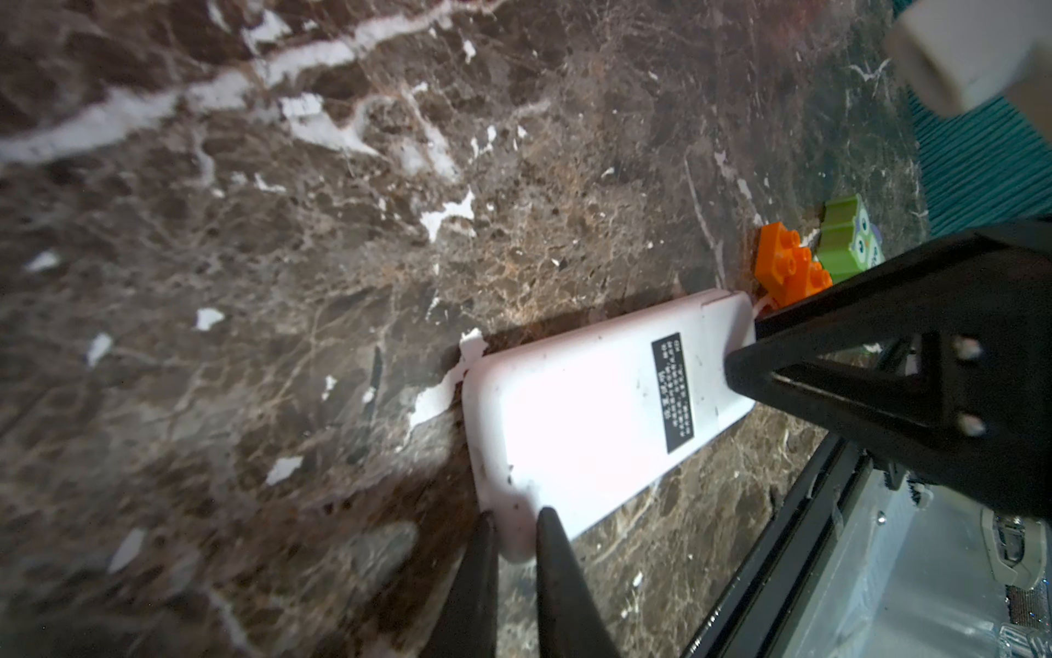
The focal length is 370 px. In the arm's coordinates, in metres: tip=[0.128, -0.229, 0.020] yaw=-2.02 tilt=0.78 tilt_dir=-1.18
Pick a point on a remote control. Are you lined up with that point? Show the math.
Remote control: pixel (592, 410)
Spot straight below the gripper: (510, 531)
Gap right in the image ≈ 0.026 m
Gap up in the image ≈ 0.027 m
Image right, in the arm's axes = (cos(yaw), sin(yaw)) = (cos(-2.02), sin(-2.02)) = (-0.434, -0.901)
Image up, in the arm's axes = (-sin(yaw), cos(yaw)) = (0.901, -0.434)
Move = gap right × image right + gap up × image up = 0.026 × (-0.434, -0.901) + 0.027 × (0.901, -0.434) = (0.013, -0.035) m
Target = tip + move = (0.128, -0.229) + (0.013, -0.035) = (0.141, -0.264) m
Length of the move = √(0.013² + (-0.035)²) = 0.037 m
Lined up (within 0.02 m)? 0.037 ≥ 0.02, so no
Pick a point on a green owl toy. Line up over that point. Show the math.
Green owl toy: pixel (851, 239)
Spot straight below the gripper: (510, 531)
Gap right in the image ≈ 0.261 m
Gap up in the image ≈ 0.110 m
Image right, in the arm's axes = (cos(yaw), sin(yaw)) = (cos(-2.02), sin(-2.02)) = (-0.434, -0.901)
Image up, in the arm's axes = (-sin(yaw), cos(yaw)) = (0.901, -0.434)
Move = gap right × image right + gap up × image up = 0.261 × (-0.434, -0.901) + 0.110 × (0.901, -0.434) = (-0.014, -0.283) m
Target = tip + move = (0.128, -0.229) + (-0.014, -0.283) = (0.114, -0.512) m
Length of the move = √((-0.014)² + (-0.283)²) = 0.283 m
Already lined up (within 0.02 m)? 0.283 ≥ 0.02, so no
